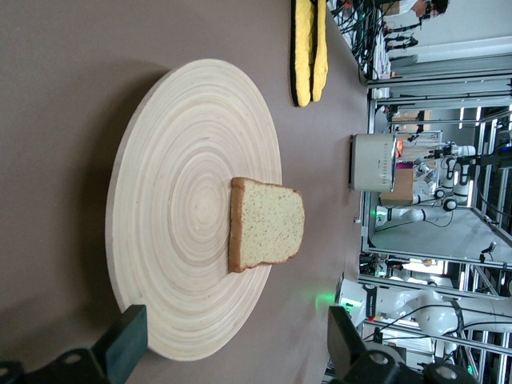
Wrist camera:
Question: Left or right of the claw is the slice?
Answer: The lateral correction needed for the slice is to the right.

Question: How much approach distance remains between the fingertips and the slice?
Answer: Moving straight along its axis, the tool tip reaches the level of the slice after 24.9 centimeters.

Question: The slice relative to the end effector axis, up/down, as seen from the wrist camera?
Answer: The vertical component of the slice's offset from the gripper axis, in the wrist image, is 0.1 centimeters up.

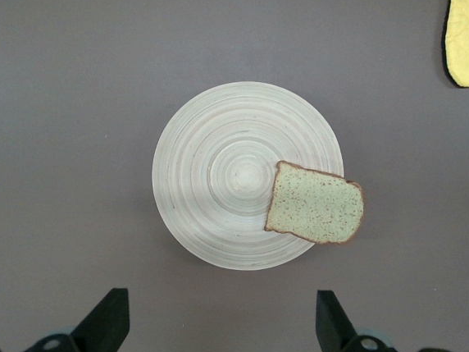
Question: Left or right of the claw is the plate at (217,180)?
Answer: The lateral correction needed for the plate is to the left.

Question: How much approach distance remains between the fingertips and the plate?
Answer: Moving straight along its axis, the tool tip reaches the level of the plate after 36.7 centimeters.

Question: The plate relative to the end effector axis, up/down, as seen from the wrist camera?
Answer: The vertical component of the plate's offset from the gripper axis, in the wrist image, is 2.2 centimeters up.

